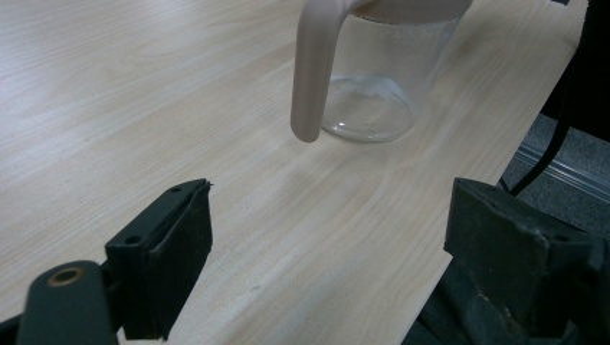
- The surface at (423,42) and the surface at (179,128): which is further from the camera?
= surface at (179,128)
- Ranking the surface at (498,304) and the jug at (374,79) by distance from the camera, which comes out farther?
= jug at (374,79)
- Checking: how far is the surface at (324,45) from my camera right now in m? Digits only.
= 0.125
